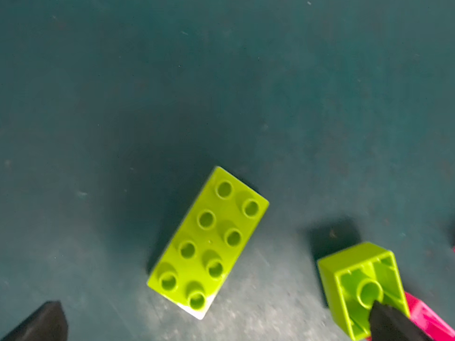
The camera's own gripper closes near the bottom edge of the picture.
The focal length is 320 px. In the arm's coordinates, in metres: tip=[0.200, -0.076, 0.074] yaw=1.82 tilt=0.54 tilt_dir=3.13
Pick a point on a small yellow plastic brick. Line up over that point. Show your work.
Small yellow plastic brick: pixel (197, 261)
Spot straight below the gripper: (201, 266)
Offset right in the picture ≈ -0.001 m
Offset up in the picture ≈ 0.002 m
Picture right, in the arm's axes = (cos(yaw), sin(yaw)) = (cos(1.82), sin(1.82)) = (-0.247, 0.969)
Picture up, in the arm's axes = (-sin(yaw), cos(yaw)) = (-0.969, -0.247)
Move = offset right × picture right + offset up × picture up = -0.001 × (-0.247, 0.969) + 0.002 × (-0.969, -0.247) = (-0.002, -0.001) m
New position = tip + move = (0.200, -0.076) + (-0.002, -0.001) = (0.198, -0.077) m
Distance to move = √((-0.002)² + (-0.001)²) = 0.002 m
Lined up already (within 0.02 m)? 0.002 < 0.02, so yes
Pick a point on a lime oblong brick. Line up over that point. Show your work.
Lime oblong brick: pixel (360, 275)
Spot straight below the gripper: (201, 266)
Offset right in the picture ≈ 0.076 m
Offset up in the picture ≈ -0.005 m
Picture right, in the arm's axes = (cos(yaw), sin(yaw)) = (cos(1.82), sin(1.82)) = (-0.247, 0.969)
Picture up, in the arm's axes = (-sin(yaw), cos(yaw)) = (-0.969, -0.247)
Move = offset right × picture right + offset up × picture up = 0.076 × (-0.247, 0.969) + (-0.005) × (-0.969, -0.247) = (-0.014, 0.075) m
New position = tip + move = (0.200, -0.076) + (-0.014, 0.075) = (0.186, -0.001) m
Distance to move = √((-0.014)² + 0.075²) = 0.076 m
Lined up already (within 0.02 m)? 0.076 ≥ 0.02, so no
